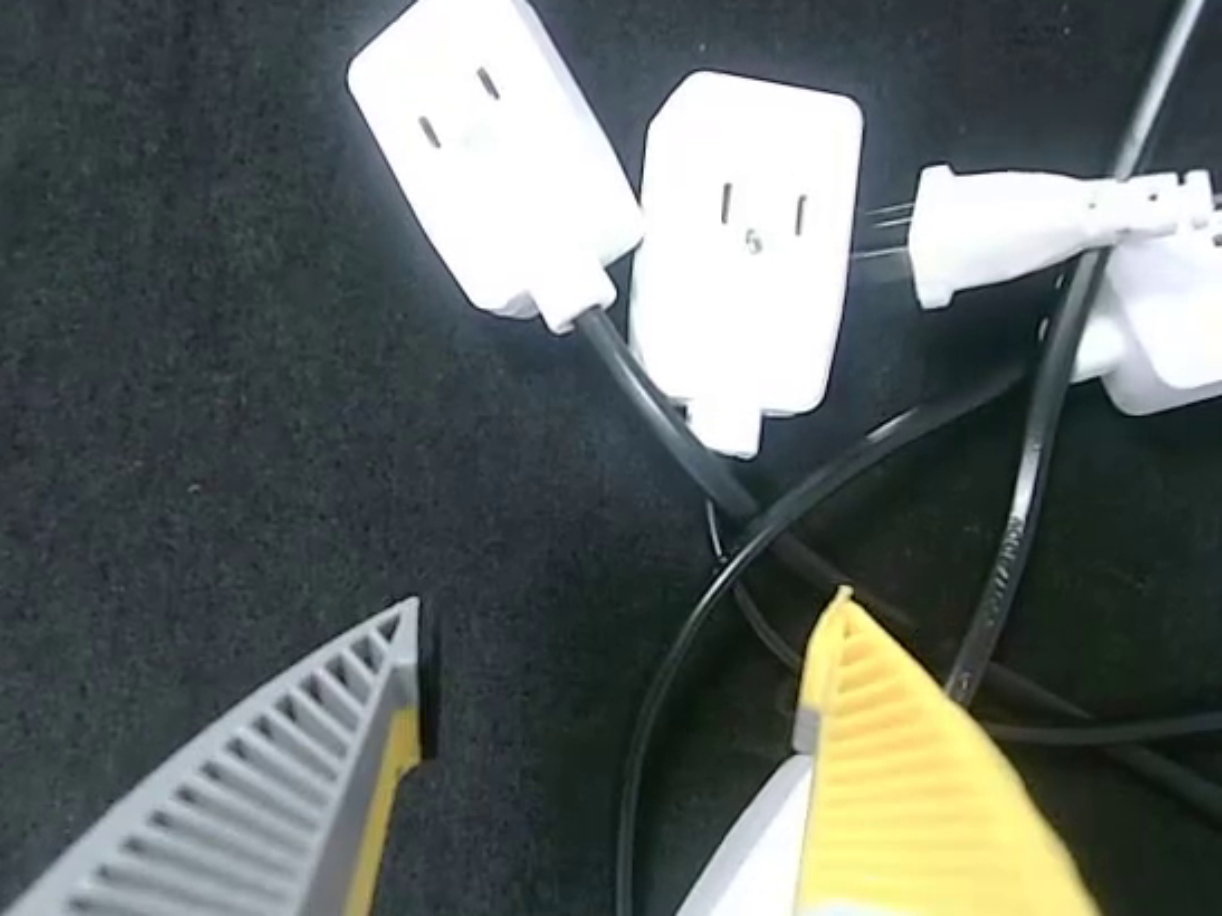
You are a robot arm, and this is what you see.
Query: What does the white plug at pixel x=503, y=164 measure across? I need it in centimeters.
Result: I'd estimate 3.2 cm.
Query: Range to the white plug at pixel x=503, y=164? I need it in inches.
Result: It's roughly 6.1 in from the lens.
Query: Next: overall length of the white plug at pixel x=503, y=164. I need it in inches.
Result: 2.1 in or so.
